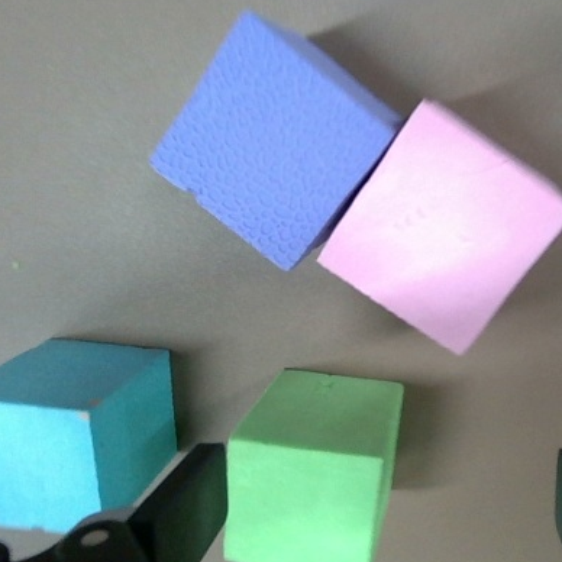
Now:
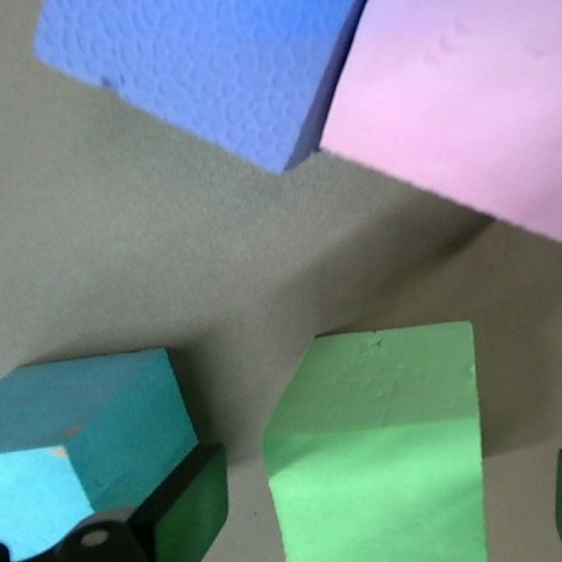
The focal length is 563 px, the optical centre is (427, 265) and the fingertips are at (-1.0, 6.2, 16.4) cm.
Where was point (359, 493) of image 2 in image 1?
[289, 493]
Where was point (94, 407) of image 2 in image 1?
[112, 387]
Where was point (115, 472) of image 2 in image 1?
[114, 439]
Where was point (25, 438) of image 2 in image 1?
[55, 398]
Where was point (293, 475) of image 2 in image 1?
[245, 471]
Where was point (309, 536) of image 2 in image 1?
[246, 517]
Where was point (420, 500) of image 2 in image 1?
[331, 509]
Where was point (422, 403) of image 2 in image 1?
[348, 439]
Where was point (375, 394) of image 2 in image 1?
[318, 425]
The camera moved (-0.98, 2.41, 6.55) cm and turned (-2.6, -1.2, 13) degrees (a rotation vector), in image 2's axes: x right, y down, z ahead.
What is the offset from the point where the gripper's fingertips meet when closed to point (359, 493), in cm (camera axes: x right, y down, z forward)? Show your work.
In image 1: (289, 493)
Lens distortion: small
With the camera's turn undone = (289, 493) rotated by (2.6, 1.2, -13) degrees = (354, 486)
Parallax in y = 486 - 493 = -7 px, too small to triangulate
Estimated depth ≈ 15.4 cm
Right of the camera = (x - centre x) * depth / focal length = (359 - 427) * 15.4 / 563 = -1.9 cm
Down from the camera = (y - centre y) * depth / focal length = (493 - 265) * 15.4 / 563 = 6.2 cm
From the fingertips = (right, down, depth) - fingertips = (-1.9, 6.2, 15.4) - (-1.0, 6.2, 16.4) = (-0.9, 0.0, -1.0) cm
Is that point where the fingertips would close? yes
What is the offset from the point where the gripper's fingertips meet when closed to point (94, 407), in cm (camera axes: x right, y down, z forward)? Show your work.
In image 1: (112, 387)
Lens distortion: small
With the camera's turn undone = (112, 387) rotated by (2.6, 1.2, -13) degrees = (162, 424)
Parallax in x = 162 - 94 = 68 px
Pixels from centre = 162 - 427 = -265 px
Depth = (focal length * move right - pixels from centre * move ahead) / parallax = (563 * (-0.98) - (-265) * 6.55) / 68 = (-551.74 - (-1735.75)) / 68 = 1184.01 / 68 = 17.4 cm
Right of the camera ≈ -10.4 cm
Down from the camera ≈ 4.5 cm
From the fingertips = (right, down, depth) - fingertips = (-10.4, 4.5, 17.4) - (-1.0, 6.2, 16.4) = (-9.4, -1.7, 1.0) cm
Is that point where the fingertips would close? no
